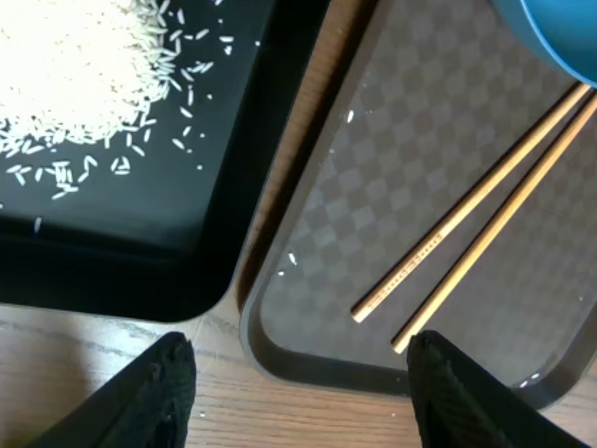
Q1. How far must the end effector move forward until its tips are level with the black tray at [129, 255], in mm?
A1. 122 mm

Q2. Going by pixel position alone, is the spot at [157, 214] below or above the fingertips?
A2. above

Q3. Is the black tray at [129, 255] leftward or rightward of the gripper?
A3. left

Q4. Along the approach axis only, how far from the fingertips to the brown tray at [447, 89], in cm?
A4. 18.6 cm

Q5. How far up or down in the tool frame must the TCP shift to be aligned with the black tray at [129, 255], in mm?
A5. 58 mm down

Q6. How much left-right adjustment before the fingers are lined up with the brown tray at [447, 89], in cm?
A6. 8.4 cm right

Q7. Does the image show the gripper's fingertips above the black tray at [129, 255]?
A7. no

